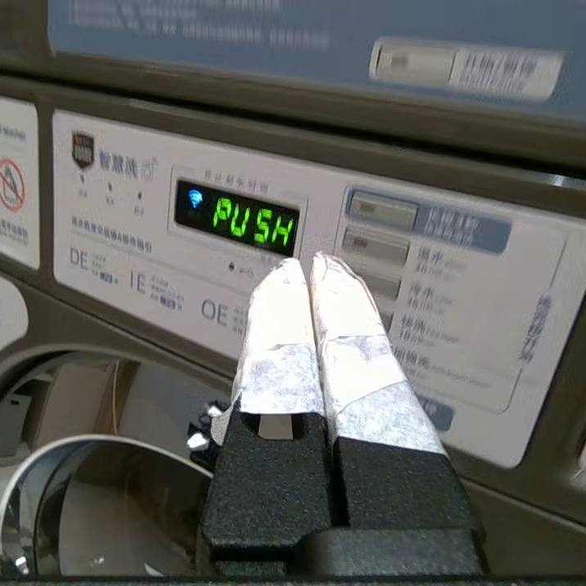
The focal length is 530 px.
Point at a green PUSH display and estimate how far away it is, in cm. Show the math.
Location: (237, 219)
Edge pixels: (230, 240), (241, 195)
Size in the image = sqrt((241 - 230)^2 + (240 - 195)^2) = 46 px
Physical size ≈ 2.3 cm
Distance from the camera = focal length * physical size / size in the image = 530 * 2.3 / 46 = 26.5 cm
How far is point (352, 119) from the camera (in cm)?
21.9
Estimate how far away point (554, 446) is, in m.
0.217
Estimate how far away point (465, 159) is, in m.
0.202
